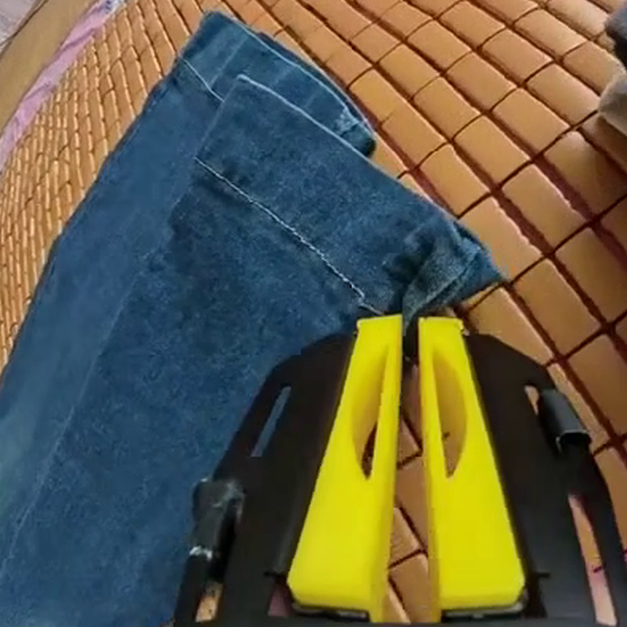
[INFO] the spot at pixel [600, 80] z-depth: 17.0 cm.
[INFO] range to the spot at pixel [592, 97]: 17.1 cm.
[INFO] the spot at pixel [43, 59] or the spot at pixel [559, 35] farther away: The spot at pixel [43, 59].
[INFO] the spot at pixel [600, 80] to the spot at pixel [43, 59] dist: 104.8 cm.
